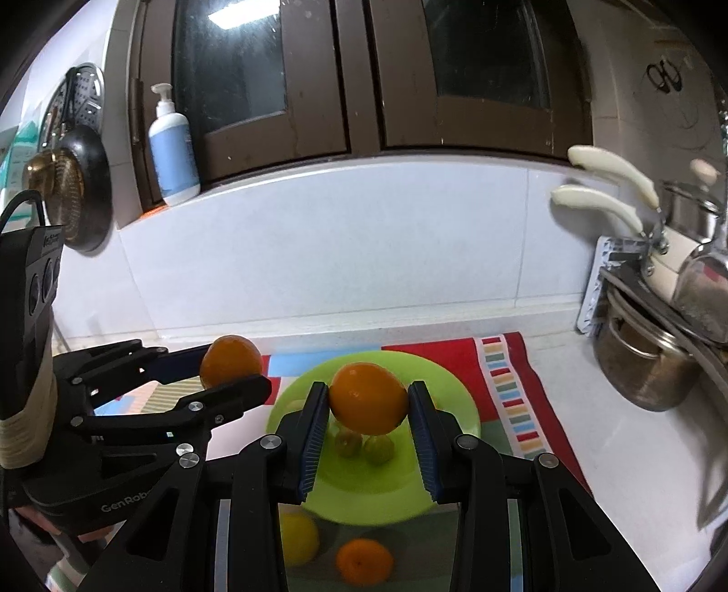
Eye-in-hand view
Q1. one word, left or right: which side of the small orange at (367,399) is the smoother orange at (231,358) on in the picture?
A1. left

Q2. Toward the smoother orange at (231,358): must the green plate at (355,492) shift left or right in the frame?
A2. left

Q3. For the green plate at (355,492) to reach the smoother orange at (231,358), which vertical direction in the image does it need to move?
A3. up

Q4. Does the lemon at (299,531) need to move down or up in the image so that it reaches the small orange at (367,399)?
A4. up

Q5. If the robot picked up the green plate at (355,492) and carried it to the smoother orange at (231,358), would that object end up farther from the camera or closer to it than where it started?
A5. closer

